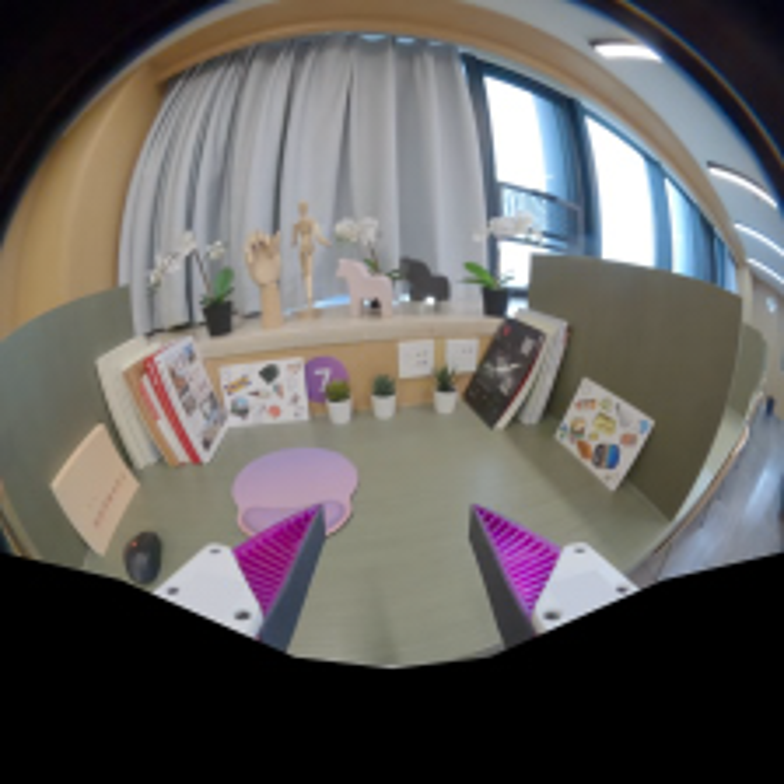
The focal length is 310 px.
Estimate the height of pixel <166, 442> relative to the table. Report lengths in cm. It's 6.1 centimetres up.
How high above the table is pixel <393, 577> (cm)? It's 0.0 centimetres up.
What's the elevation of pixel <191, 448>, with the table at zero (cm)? It's 4.1 centimetres up.
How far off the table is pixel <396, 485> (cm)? Its height is 0.0 centimetres.
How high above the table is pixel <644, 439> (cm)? Its height is 10.8 centimetres.
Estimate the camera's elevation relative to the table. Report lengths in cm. It's 35.8 centimetres up.
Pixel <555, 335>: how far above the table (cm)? Its height is 21.7 centimetres.
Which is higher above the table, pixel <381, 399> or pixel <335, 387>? It's pixel <335, 387>.
